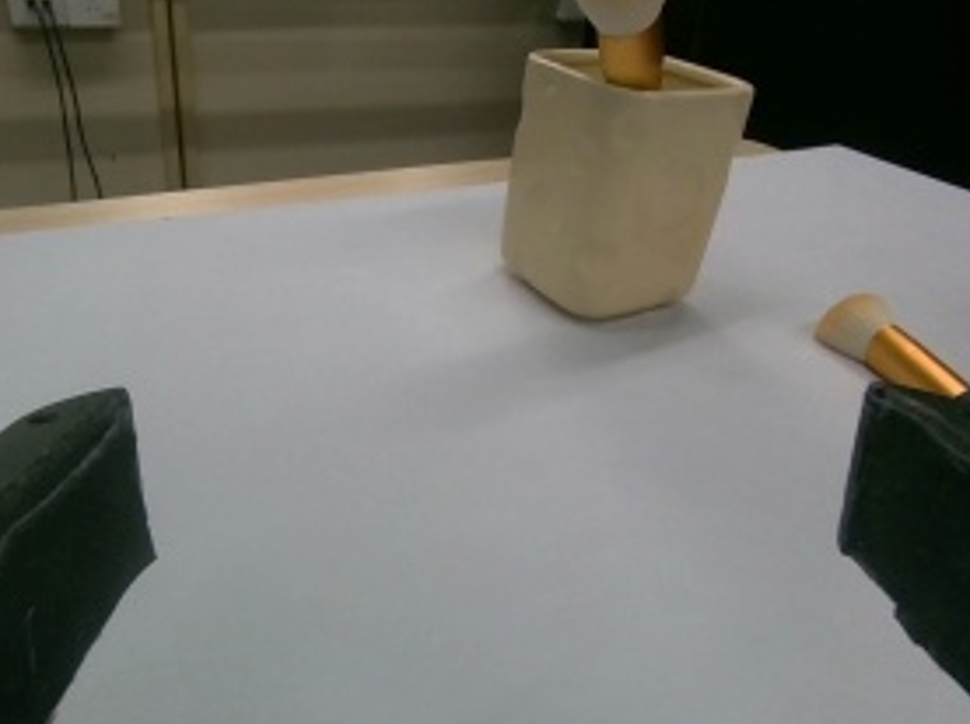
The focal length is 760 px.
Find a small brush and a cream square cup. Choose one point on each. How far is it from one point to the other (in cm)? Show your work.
Small brush: pixel (856, 330), depth ≈ 34.8 cm
Cream square cup: pixel (621, 166), depth ≈ 31.6 cm
Difference across the image ≈ 13.5 cm
Depth difference = 34.8 − 31.6 = 3.2 cm
Distance = √(difference across the image² + depth difference²) = √(13.5² + 3.2²) = 13.9 cm
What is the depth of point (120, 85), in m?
1.38
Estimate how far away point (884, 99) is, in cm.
100.7
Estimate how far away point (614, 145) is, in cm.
31.3
